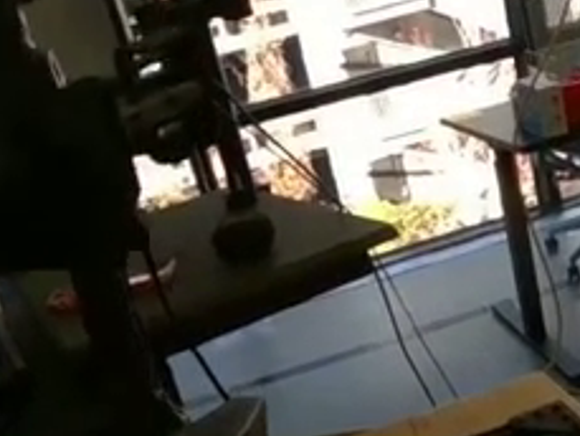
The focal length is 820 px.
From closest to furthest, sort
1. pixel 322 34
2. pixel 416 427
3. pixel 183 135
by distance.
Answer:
pixel 183 135 < pixel 416 427 < pixel 322 34

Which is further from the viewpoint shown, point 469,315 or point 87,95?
point 469,315

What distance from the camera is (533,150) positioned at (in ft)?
7.45

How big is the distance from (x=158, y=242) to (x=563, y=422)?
72.8 cm

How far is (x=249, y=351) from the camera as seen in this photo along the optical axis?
3.41m

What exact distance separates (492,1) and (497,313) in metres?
1.45

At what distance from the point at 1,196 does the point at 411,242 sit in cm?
354.7

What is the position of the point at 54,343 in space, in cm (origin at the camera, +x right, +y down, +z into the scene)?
(-28.5, 15.6, 104.9)

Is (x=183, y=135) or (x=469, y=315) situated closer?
(x=183, y=135)

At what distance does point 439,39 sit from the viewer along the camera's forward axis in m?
3.65

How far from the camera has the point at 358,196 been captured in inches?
146.08

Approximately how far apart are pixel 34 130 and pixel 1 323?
1031 millimetres

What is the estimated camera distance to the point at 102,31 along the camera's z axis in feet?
3.26

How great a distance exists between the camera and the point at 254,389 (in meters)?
3.06

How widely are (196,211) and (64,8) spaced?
41.4 cm

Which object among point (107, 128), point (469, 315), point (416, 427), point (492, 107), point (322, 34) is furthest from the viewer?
point (322, 34)

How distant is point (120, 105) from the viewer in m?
0.37

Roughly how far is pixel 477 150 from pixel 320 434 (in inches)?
67.36

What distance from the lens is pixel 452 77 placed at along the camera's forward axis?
3678 mm

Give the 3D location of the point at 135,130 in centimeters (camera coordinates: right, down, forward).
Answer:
(-6.6, -3.8, 38.0)

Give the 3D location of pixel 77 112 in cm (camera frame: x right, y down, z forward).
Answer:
(-8.0, -4.0, 33.6)

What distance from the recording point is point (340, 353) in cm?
314.0

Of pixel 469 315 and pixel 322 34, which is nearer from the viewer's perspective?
pixel 469 315
